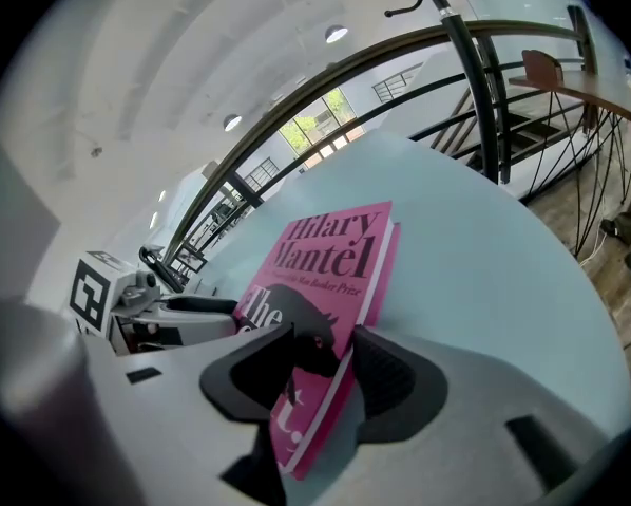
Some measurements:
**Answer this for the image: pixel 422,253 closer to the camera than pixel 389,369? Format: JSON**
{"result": false}

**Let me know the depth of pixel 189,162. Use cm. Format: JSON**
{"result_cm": 338.6}

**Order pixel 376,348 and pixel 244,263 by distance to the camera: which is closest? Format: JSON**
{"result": "pixel 376,348"}

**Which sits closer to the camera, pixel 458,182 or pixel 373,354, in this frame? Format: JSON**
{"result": "pixel 373,354"}

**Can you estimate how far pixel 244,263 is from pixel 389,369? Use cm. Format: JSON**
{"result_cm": 37.7}

